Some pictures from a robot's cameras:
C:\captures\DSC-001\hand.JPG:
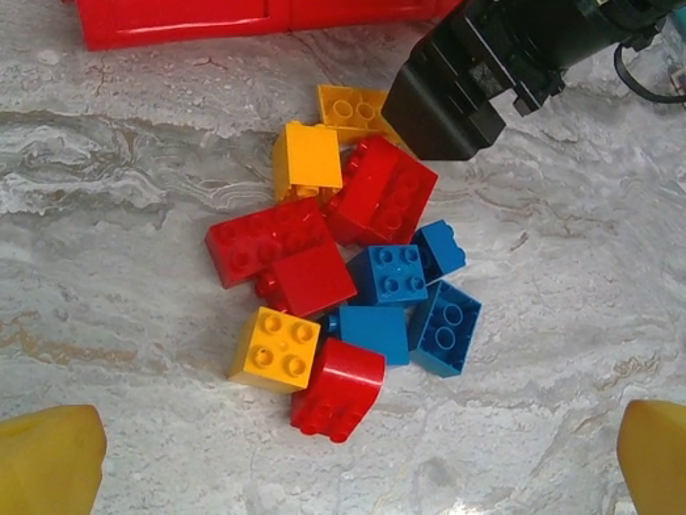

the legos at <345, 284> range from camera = 27.5 cm
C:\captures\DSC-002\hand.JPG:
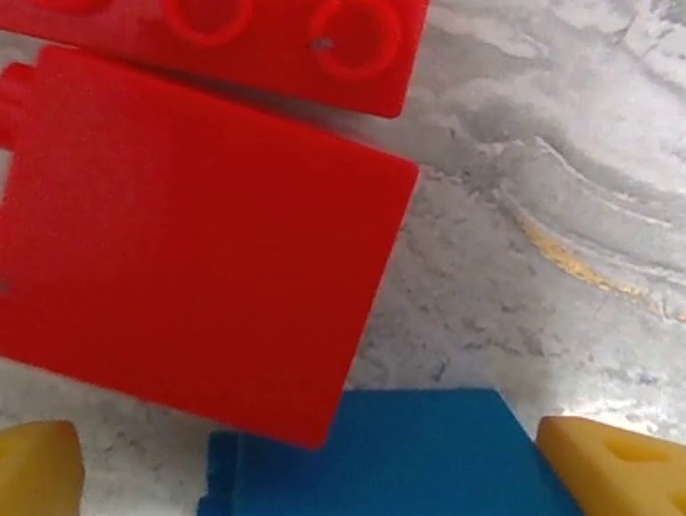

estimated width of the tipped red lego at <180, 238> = 3.8 cm
